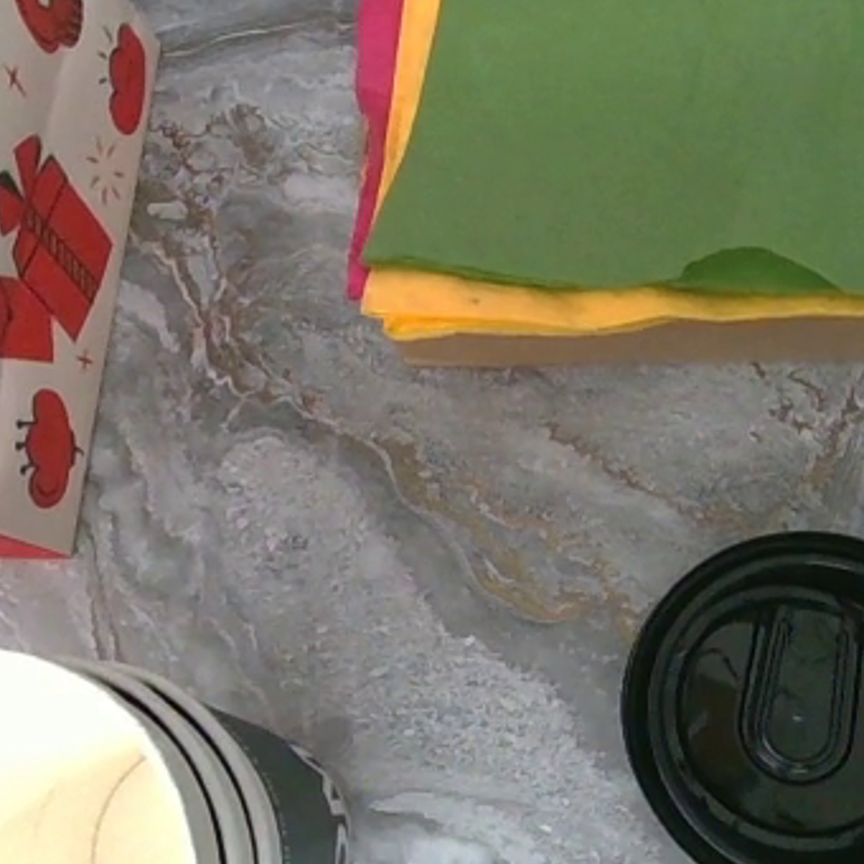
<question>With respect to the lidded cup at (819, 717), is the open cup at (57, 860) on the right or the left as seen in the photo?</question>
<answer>Left.</answer>
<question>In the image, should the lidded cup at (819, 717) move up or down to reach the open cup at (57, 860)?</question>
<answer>Down.</answer>
